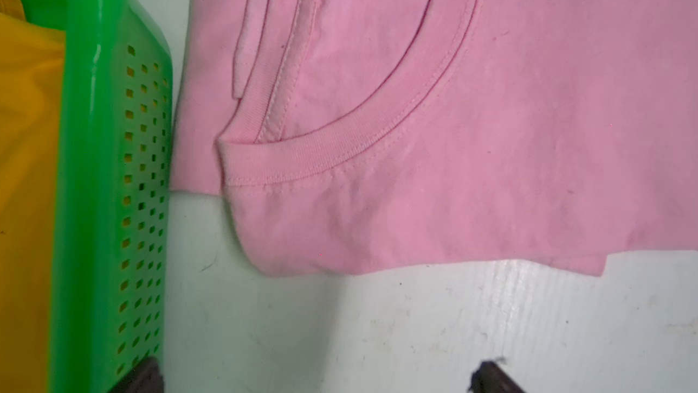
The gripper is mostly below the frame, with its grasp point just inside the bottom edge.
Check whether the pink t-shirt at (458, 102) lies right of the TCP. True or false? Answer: true
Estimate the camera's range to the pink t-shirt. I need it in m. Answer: 0.162 metres
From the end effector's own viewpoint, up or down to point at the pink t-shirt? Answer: up
